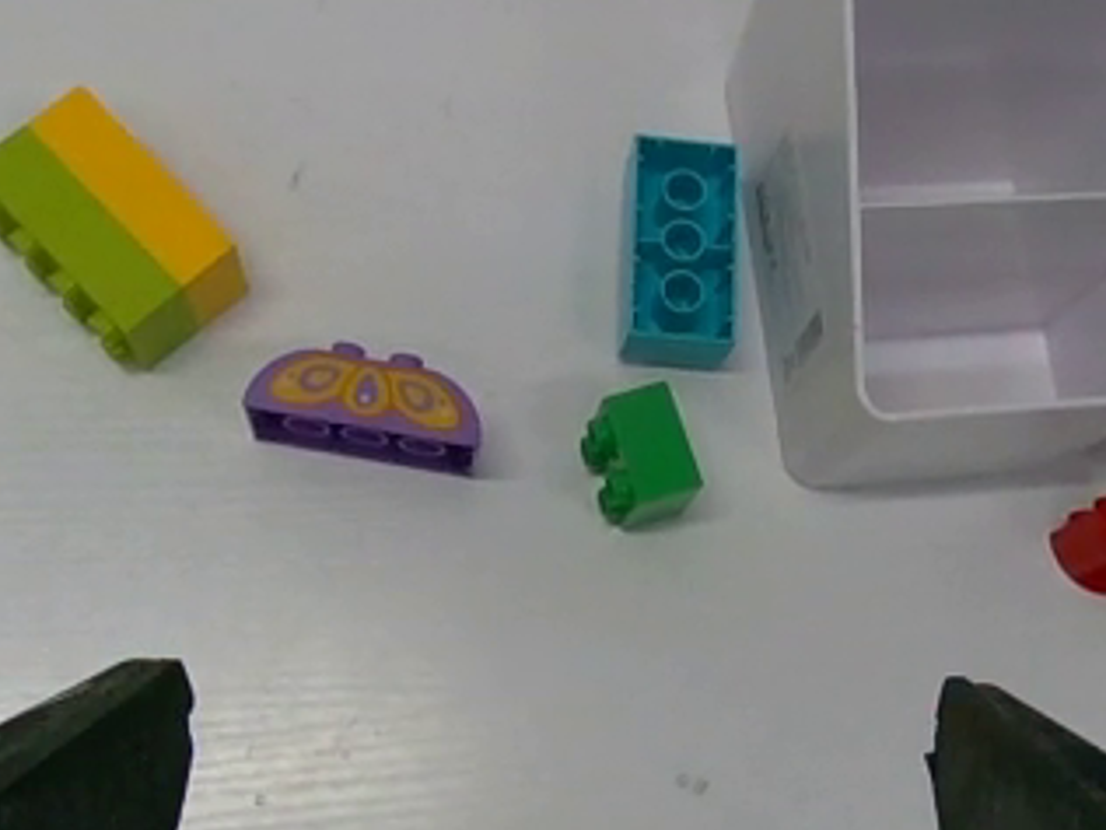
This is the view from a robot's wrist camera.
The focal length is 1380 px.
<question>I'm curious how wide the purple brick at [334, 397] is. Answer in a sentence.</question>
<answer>I'd estimate 1.1 inches.</answer>
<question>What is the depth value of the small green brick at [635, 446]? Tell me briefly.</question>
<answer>14.7 inches from the camera.</answer>
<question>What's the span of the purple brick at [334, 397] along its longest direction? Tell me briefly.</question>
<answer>Maybe 2.4 inches.</answer>
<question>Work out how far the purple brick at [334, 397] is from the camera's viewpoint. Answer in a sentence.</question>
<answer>I'd estimate 14.3 inches.</answer>
